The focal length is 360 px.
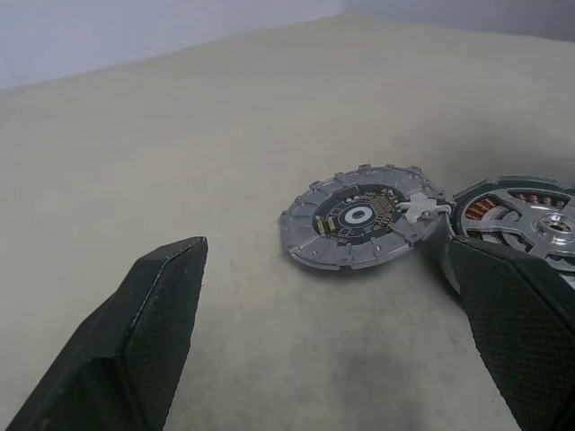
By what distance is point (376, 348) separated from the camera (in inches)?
5.76

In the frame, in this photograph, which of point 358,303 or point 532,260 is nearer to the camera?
point 532,260

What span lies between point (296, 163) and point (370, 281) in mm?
127

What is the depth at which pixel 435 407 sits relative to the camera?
125 mm

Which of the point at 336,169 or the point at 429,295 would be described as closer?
the point at 429,295

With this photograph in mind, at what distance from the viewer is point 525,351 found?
0.068 metres

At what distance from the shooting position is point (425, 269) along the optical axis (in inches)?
7.14

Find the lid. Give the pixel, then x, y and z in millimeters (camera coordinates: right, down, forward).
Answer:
(359, 215), at (40, -1, 197)

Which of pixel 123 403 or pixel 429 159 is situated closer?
pixel 123 403

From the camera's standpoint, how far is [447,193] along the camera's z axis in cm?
22.0

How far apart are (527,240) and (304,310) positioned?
0.106m

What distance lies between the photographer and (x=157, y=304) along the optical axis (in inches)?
2.69

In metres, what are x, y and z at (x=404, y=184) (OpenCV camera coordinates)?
(0.068, -0.020, 0.207)

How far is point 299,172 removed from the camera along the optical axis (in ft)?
0.862

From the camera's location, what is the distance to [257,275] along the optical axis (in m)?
0.188

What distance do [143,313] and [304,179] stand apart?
0.200 m

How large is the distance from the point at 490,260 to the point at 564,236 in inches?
4.20

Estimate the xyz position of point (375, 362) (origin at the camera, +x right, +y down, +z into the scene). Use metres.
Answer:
(0.035, 0.058, 0.141)
